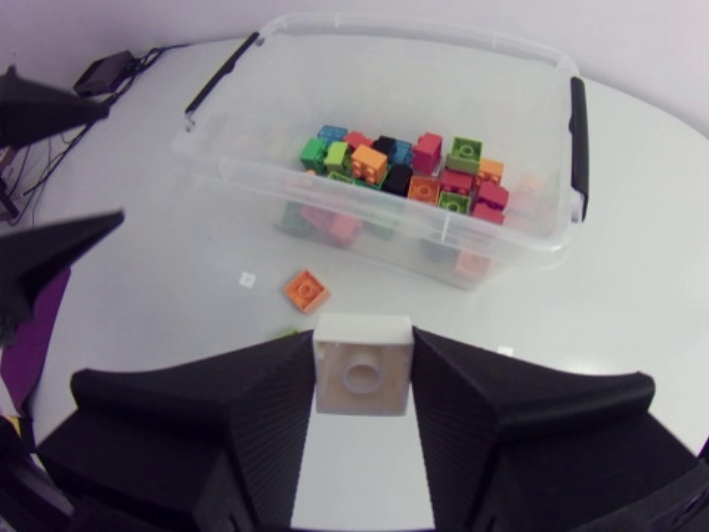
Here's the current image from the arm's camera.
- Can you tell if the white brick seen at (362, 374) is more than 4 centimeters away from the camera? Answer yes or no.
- Yes.
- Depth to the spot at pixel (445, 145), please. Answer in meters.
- Looks like 0.338 meters.
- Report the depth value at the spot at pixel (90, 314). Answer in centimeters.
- The spot at pixel (90, 314) sits about 39.6 centimeters away.
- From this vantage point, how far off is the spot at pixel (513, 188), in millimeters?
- Roughly 304 millimeters from the viewpoint.
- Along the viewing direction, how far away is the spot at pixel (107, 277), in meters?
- Somewhere near 0.410 meters.
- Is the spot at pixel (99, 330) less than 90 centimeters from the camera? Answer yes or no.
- Yes.
